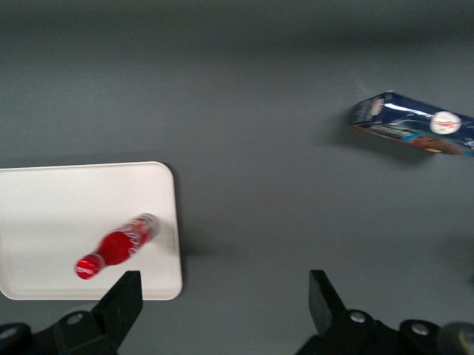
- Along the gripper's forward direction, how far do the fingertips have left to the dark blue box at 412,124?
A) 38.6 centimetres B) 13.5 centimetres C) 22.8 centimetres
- C) 22.8 centimetres
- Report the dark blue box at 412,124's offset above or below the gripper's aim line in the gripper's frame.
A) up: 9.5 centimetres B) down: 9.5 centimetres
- A) up: 9.5 centimetres
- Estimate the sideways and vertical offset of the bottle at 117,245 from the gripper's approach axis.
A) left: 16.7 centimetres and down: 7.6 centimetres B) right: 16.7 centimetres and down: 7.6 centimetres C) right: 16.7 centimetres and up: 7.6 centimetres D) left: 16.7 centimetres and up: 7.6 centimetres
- A) left: 16.7 centimetres and down: 7.6 centimetres
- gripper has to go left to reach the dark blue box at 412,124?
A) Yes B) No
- B) No
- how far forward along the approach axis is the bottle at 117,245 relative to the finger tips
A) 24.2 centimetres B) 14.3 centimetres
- A) 24.2 centimetres
